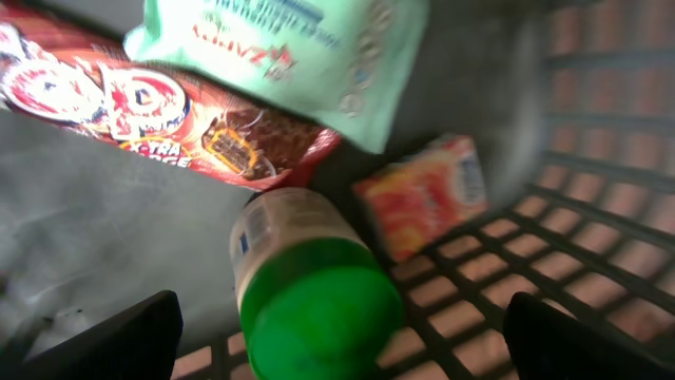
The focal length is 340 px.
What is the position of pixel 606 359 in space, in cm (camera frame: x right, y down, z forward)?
(4.9, 3.1, 6.3)

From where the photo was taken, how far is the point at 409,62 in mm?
191

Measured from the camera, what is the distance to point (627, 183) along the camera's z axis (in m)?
0.20

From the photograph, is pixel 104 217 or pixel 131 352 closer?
pixel 131 352

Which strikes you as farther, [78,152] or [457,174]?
[457,174]

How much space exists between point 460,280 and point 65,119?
0.22m

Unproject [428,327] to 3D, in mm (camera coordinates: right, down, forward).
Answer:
(48, 74, 184)

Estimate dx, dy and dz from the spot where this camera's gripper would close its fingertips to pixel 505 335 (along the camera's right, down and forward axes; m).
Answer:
(0.048, 0.008, 0.002)

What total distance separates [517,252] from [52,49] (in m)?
0.26

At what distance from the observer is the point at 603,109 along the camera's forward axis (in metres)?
0.20

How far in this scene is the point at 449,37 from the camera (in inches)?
8.15

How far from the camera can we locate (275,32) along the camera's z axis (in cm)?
15.2

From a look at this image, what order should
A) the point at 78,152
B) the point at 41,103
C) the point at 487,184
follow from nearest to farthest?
the point at 41,103, the point at 78,152, the point at 487,184

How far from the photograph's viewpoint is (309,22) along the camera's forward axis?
0.513 feet

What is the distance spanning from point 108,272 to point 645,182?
0.998 feet

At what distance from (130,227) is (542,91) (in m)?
0.27

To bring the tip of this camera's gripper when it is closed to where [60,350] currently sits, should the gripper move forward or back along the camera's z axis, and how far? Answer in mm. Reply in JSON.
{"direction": "back", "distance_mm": 33}

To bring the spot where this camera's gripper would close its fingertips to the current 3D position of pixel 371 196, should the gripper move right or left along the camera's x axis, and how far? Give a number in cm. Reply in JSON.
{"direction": "right", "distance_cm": 1.9}

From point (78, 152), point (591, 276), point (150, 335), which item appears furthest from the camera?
point (591, 276)

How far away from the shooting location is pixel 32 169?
16.2cm

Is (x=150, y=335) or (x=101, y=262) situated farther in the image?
(x=101, y=262)

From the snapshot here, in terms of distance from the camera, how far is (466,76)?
21.8 centimetres

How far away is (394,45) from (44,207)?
0.645ft

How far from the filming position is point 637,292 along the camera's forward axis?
0.17 m

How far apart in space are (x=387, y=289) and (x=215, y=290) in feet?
0.39

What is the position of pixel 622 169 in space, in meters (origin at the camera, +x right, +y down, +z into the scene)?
(0.167, -0.012, 0.200)

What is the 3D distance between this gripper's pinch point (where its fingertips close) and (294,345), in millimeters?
46
